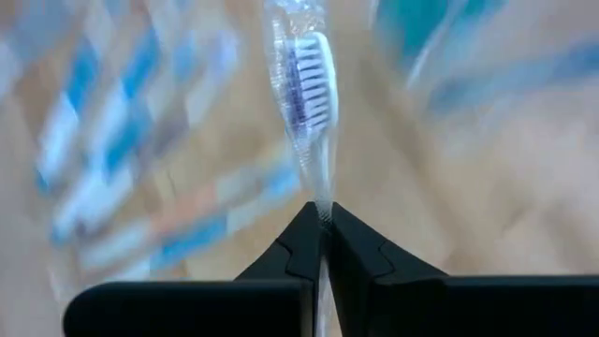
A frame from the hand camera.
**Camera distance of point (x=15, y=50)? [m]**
0.246 m

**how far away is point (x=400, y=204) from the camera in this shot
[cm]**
22.7 cm

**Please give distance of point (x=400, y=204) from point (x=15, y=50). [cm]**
33.0 cm

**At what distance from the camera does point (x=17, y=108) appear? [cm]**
24.1 cm

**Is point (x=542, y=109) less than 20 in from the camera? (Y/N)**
Y

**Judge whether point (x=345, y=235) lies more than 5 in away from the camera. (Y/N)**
N

